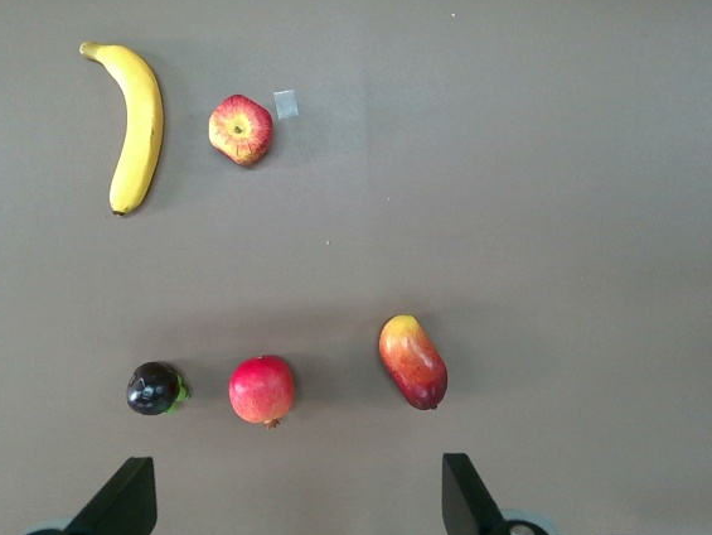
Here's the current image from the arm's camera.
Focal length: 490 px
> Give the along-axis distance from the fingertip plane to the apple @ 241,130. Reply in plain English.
Looks like 0.369 meters.
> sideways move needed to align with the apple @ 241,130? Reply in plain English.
Roughly 0.087 meters left for the apple @ 241,130.
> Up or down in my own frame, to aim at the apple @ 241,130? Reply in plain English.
Up, in its own frame.
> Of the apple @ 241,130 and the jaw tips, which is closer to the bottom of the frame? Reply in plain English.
The jaw tips are closer to the bottom edge than the apple @ 241,130.
